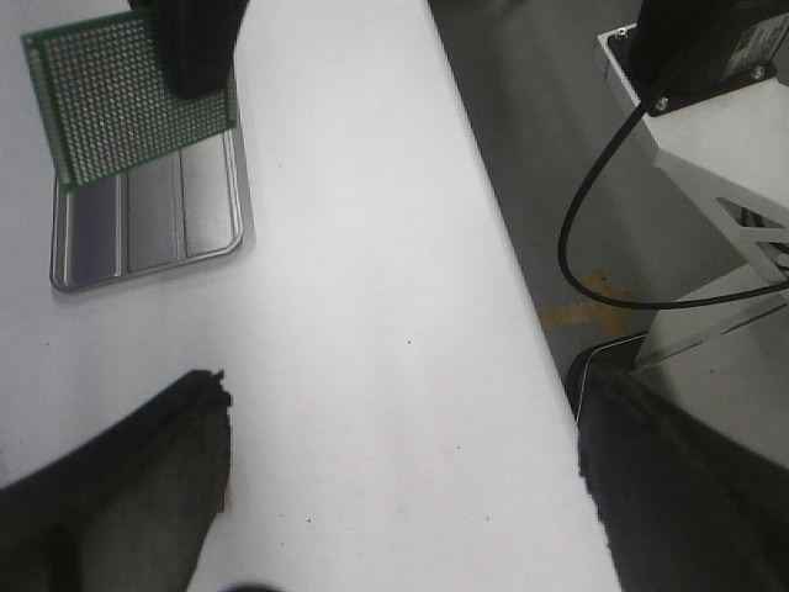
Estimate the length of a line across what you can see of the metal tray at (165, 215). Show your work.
Physical size: about 14.2 cm
Opposite edges: (53, 237), (238, 189)
Size in the image = sqrt((238 - 53)^2 + (237 - 189)^2) = 191 px
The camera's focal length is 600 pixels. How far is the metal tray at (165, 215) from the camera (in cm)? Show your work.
Depth = focal length * physical size / size in the image = 600 * 14.2 / 191 = 44.6 cm
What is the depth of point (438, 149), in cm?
45.2
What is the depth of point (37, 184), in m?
0.493
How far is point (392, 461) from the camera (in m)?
0.364
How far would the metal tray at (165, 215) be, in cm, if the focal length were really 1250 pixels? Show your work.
Depth = focal length * physical size / size in the image = 1250 * 14.2 / 191 = 92.9 cm
